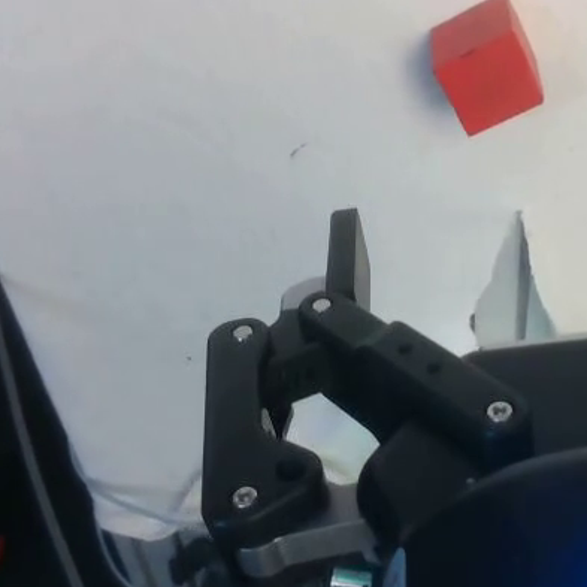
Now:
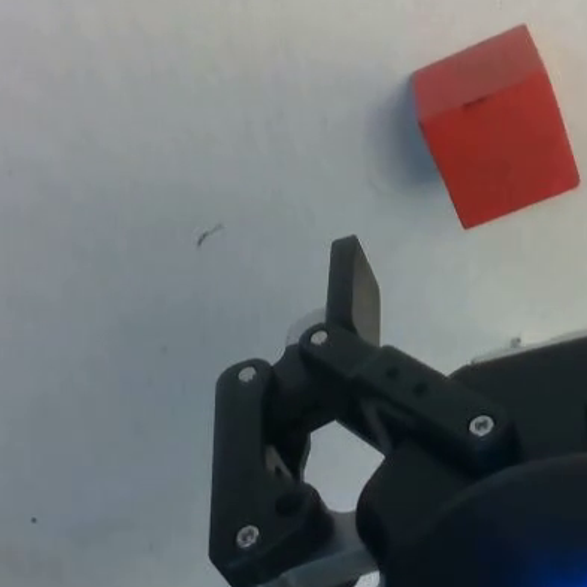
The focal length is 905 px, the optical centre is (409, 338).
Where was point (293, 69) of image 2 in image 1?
[348, 31]
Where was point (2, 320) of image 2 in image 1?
[160, 214]
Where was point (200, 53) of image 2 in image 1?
[286, 24]
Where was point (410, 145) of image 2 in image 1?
[431, 78]
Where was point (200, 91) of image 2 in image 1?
[287, 50]
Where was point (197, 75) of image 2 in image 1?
[284, 39]
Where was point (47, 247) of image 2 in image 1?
[188, 162]
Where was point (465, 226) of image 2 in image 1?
[468, 134]
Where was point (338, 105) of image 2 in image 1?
[380, 53]
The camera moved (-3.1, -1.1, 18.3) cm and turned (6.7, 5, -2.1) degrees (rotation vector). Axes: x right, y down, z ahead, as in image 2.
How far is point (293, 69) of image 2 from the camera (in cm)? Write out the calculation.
Same point in image 1: (348, 31)
Lens distortion: small
Corrected for the turn = (348, 31) rotated by (-6.7, -5, 2.1) degrees = (280, 139)
Parallax in y = 139 - 69 = 70 px
Pixels from centre = 139 - 338 = -199 px
Depth = (focal length * move down - pixels from centre * move ahead) / parallax = (905 * (-1.1) - (-199) * 18.3) / 70 = (-995.5 - (-3641.7)) / 70 = 2646.2 / 70 = 37.8 cm
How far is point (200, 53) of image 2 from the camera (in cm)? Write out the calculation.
Same point in image 1: (286, 24)
Lens distortion: small
Corrected for the turn = (286, 24) rotated by (-6.7, -5, 2.1) degrees = (219, 129)
Parallax in y = 129 - 53 = 76 px
Pixels from centre = 129 - 338 = -209 px
Depth = (focal length * move down - pixels from centre * move ahead) / parallax = (905 * (-1.1) - (-209) * 18.3) / 76 = (-995.5 - (-3824.7)) / 76 = 2829.2 / 76 = 37.2 cm
